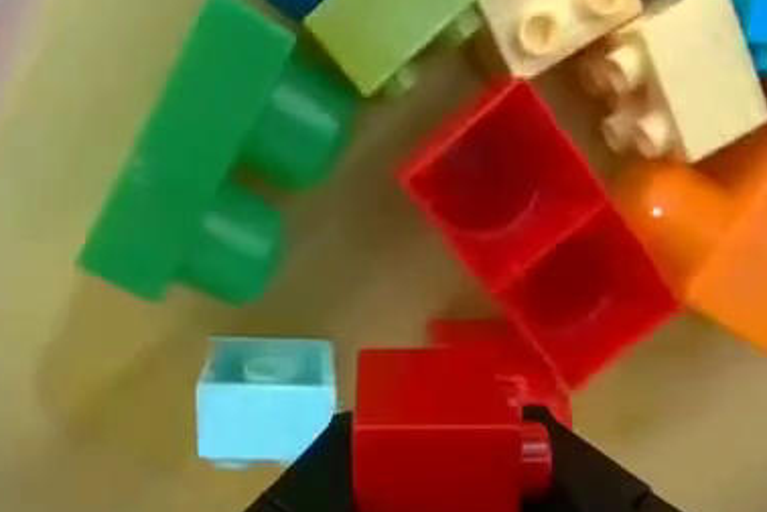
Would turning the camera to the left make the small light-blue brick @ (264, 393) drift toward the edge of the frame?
no
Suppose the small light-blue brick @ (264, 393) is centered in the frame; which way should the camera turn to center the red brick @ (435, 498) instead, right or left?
right
